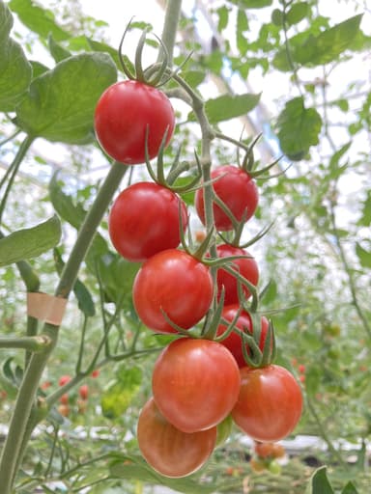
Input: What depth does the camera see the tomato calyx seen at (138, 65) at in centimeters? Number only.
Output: 28.4
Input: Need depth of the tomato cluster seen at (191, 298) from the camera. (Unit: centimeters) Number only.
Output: 26.5
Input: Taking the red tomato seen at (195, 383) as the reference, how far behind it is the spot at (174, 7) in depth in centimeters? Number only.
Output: 6.3
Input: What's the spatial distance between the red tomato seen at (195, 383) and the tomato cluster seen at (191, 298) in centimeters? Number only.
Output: 2.9
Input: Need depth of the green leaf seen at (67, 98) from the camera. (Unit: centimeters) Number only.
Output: 31.3
